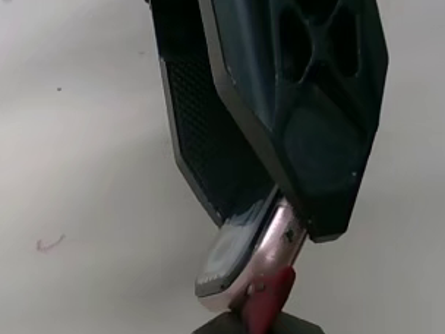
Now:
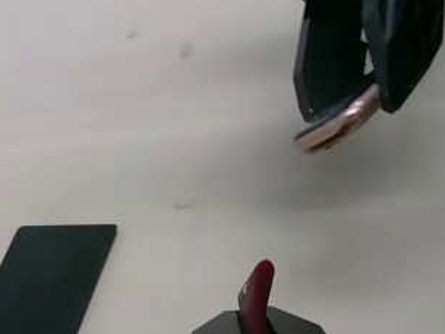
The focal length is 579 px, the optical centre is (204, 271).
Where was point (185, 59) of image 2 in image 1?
[10, 8]
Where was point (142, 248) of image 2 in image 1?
[6, 323]
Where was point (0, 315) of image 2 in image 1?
out of view
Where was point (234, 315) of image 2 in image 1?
on the gripper
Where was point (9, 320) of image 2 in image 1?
out of view
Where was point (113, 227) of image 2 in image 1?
out of view
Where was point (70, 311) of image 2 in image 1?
out of view
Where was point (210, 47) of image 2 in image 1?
out of view
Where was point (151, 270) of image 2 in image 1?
out of view
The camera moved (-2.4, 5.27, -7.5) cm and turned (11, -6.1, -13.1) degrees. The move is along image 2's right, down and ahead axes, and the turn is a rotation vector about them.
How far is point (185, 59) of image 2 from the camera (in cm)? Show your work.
In image 1: (10, 8)
Lens distortion: small
With the camera's turn undone = (10, 8) rotated by (-11, 6.1, 13.1) degrees = (133, 110)
Parallax in x = 133 - 185 = -52 px
Pixels from centre = 133 - 204 = -71 px
Depth = (focal length * move right - pixels from centre * move ahead) / parallax = (579 * (-2.4) - (-71) * (-7.5)) / (-52) = (-1389.6 - 532.5) / (-52) = -1922.1 / (-52) = 37.0 cm
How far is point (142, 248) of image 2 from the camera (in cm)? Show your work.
In image 1: (6, 323)
Lens distortion: small
With the camera's turn undone = (6, 323) rotated by (-11, 6.1, 13.1) degrees = (49, 394)
Parallax in y = 394 - 248 = 146 px
Pixels from centre = 394 - 271 = 123 px
Depth = (focal length * move down - pixels from centre * move ahead) / parallax = (579 * 5.27 - 123 * (-7.5)) / 146 = (3051.33 - (-922.5)) / 146 = 3973.83 / 146 = 27.2 cm
